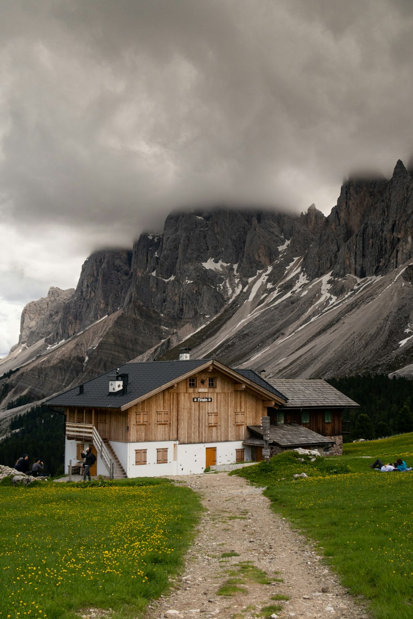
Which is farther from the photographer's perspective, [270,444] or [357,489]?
[270,444]

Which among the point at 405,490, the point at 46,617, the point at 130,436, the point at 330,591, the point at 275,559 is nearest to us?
the point at 46,617

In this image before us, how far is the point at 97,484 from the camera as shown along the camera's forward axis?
3319 centimetres

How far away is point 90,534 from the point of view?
16.2 m

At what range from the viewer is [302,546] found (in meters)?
15.9

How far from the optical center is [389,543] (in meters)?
13.7

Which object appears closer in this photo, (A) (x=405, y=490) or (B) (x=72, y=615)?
(B) (x=72, y=615)

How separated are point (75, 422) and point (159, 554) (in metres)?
41.4

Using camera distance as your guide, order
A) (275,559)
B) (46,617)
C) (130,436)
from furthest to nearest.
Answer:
(130,436)
(275,559)
(46,617)

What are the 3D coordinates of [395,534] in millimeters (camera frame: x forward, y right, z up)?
(14743, 5471, -6538)

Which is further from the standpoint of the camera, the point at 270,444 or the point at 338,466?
the point at 270,444

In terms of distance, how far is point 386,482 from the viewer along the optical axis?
985 inches

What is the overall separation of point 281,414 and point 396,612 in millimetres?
44669

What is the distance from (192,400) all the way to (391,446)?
78.3 feet

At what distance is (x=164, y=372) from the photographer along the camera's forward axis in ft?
156

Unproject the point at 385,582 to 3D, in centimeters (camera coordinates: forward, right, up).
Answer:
(1071, 376, -575)

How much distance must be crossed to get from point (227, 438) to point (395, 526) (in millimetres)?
33441

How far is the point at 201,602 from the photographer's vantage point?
11.2m

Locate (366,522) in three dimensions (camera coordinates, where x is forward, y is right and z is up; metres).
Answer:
(16.83, 5.27, -7.08)

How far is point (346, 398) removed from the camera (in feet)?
192

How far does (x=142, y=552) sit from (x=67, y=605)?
4.53m

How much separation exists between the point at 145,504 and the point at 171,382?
21593mm

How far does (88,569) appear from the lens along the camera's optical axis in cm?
1180
